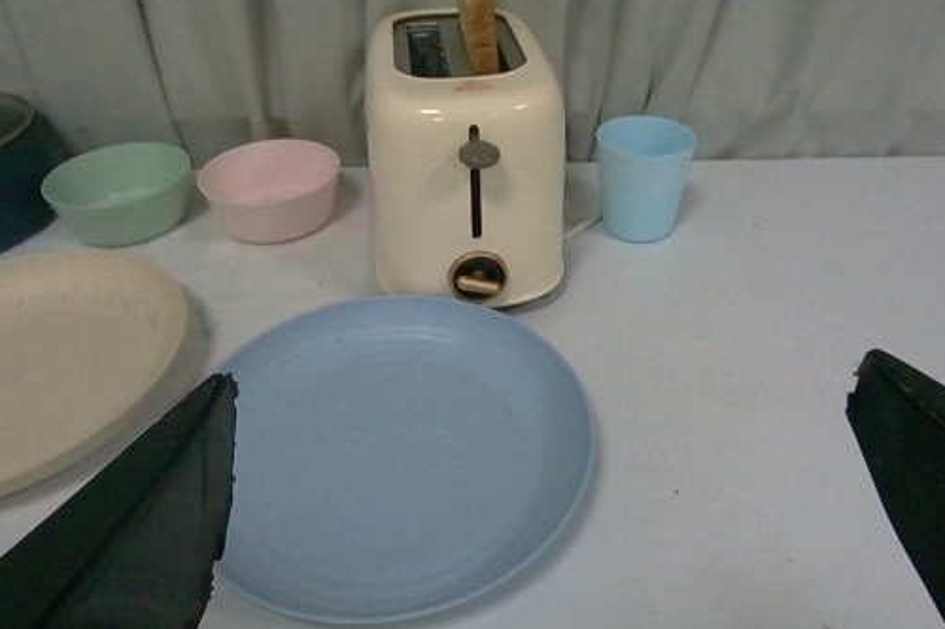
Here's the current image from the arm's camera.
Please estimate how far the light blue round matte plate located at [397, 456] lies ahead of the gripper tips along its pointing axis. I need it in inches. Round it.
roughly 9in
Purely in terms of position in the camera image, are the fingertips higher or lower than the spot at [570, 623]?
higher
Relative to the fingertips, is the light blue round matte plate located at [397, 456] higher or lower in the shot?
lower
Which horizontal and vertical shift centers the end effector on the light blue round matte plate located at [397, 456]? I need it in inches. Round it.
2in left / 10in down
